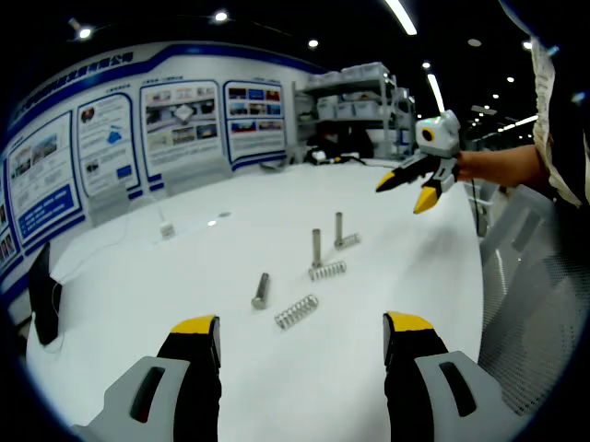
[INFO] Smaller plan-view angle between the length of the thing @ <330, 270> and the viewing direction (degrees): 75
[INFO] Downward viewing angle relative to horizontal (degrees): 23
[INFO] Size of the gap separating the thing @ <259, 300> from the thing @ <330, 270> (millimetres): 55
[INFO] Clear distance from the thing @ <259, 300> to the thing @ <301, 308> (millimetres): 27
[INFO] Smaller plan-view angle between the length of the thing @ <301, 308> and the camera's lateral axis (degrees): 40
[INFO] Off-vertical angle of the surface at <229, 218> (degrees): 90
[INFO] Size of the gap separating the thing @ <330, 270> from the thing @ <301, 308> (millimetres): 40
